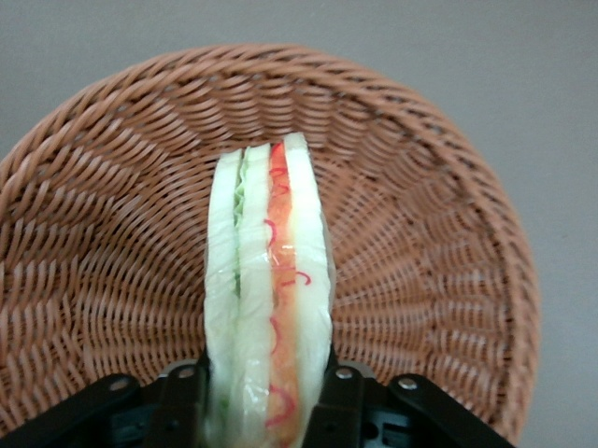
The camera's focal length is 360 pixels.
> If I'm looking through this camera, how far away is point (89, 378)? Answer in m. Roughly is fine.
0.21 m
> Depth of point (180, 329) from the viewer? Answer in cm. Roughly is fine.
22 cm
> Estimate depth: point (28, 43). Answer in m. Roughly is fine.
0.21 m
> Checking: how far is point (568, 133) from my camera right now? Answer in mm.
248 mm
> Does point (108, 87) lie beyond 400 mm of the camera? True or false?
False
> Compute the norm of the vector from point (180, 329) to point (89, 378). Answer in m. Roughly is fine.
0.06 m
